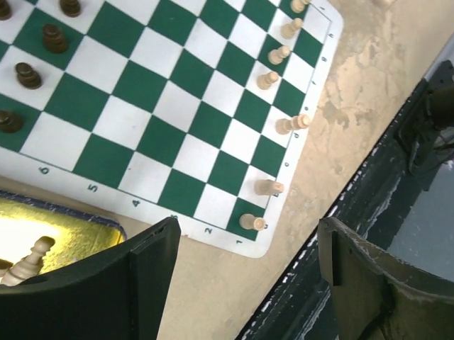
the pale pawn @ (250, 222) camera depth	31 centimeters
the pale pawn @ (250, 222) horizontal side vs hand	Left
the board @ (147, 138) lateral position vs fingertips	10 centimeters to the left
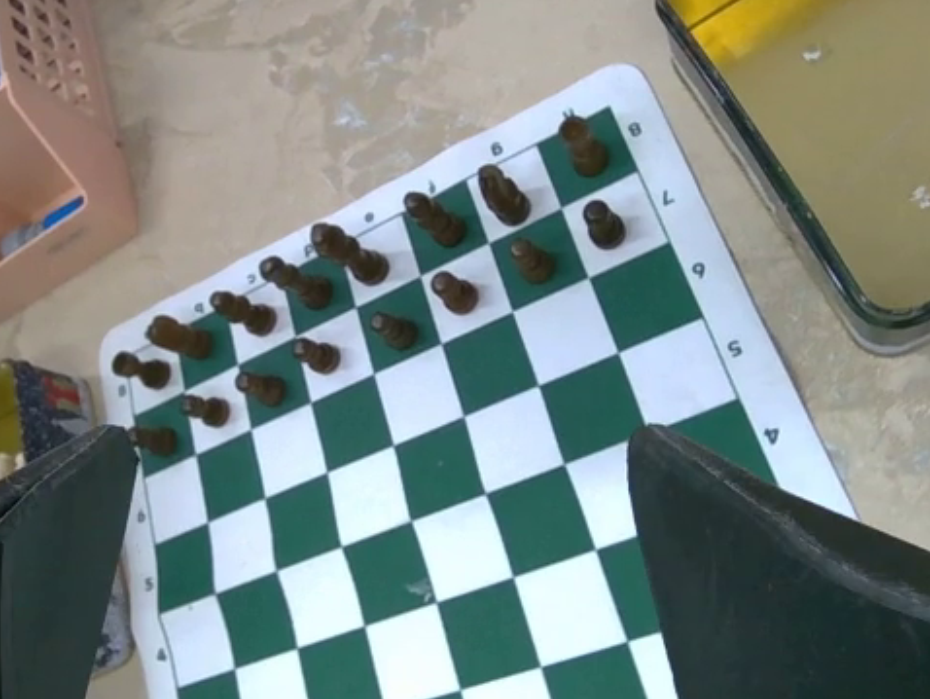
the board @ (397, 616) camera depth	37 centimeters
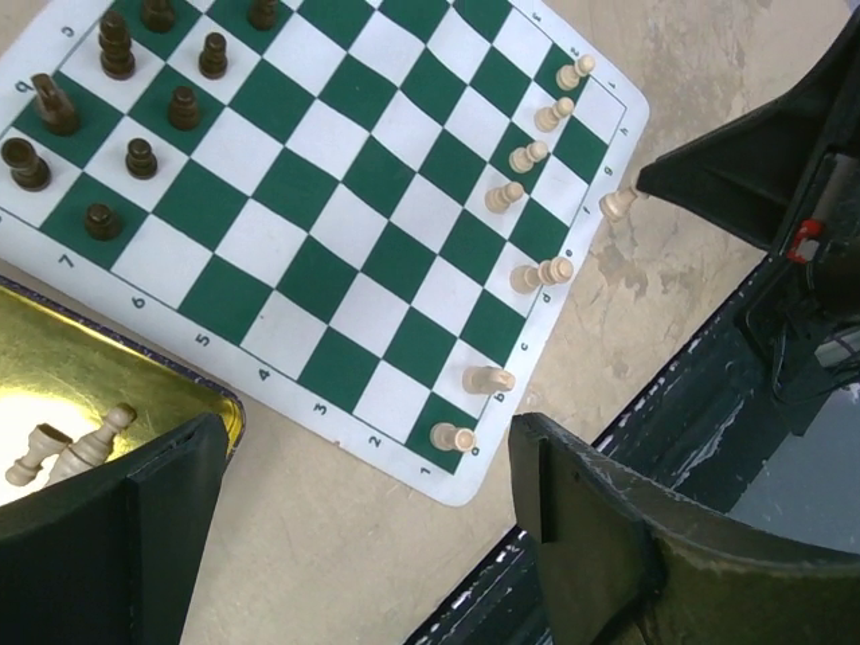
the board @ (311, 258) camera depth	32 centimeters
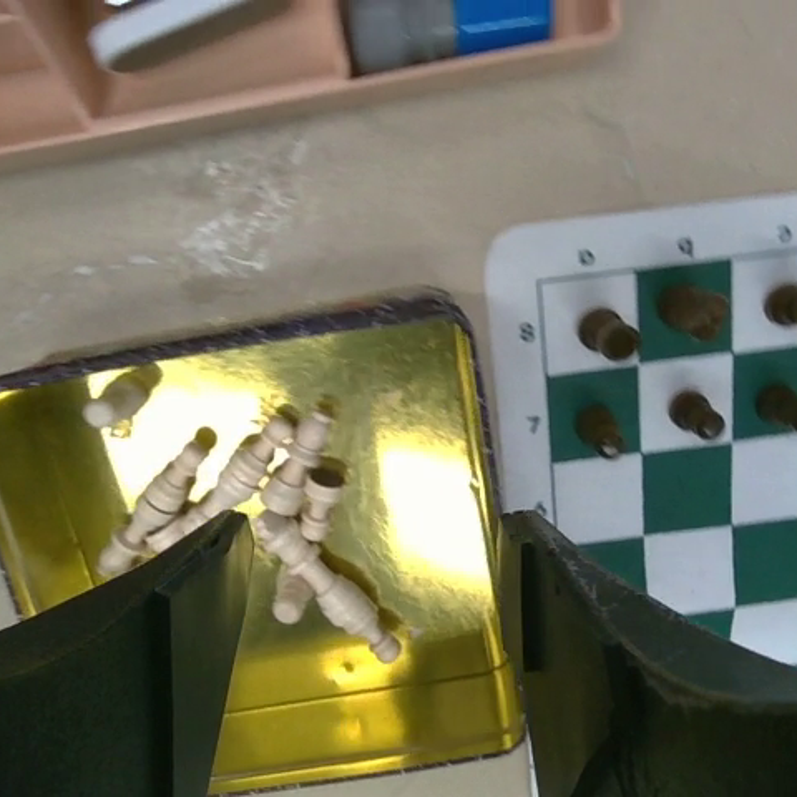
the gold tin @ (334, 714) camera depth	30 centimeters
